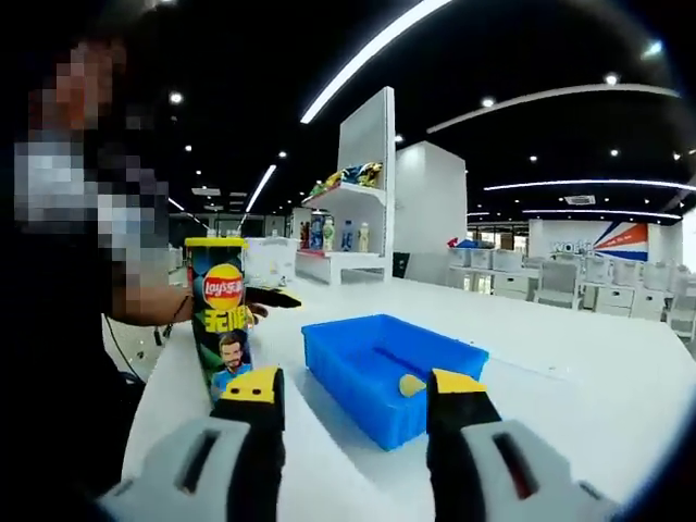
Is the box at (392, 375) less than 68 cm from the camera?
Yes

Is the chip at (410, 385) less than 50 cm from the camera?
Yes

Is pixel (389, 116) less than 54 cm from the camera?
No

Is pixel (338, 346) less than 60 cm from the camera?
Yes

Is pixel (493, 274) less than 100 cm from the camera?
No

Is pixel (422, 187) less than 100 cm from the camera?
No

